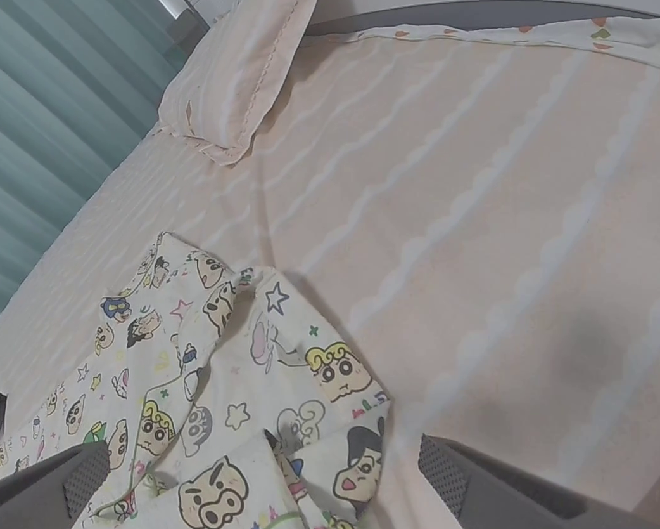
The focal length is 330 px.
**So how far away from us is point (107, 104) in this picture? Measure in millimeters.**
1203

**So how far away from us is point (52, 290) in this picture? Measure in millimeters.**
661

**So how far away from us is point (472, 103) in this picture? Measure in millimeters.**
317

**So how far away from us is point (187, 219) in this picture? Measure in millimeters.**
450

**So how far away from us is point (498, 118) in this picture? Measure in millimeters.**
289

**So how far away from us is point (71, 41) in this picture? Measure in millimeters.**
986

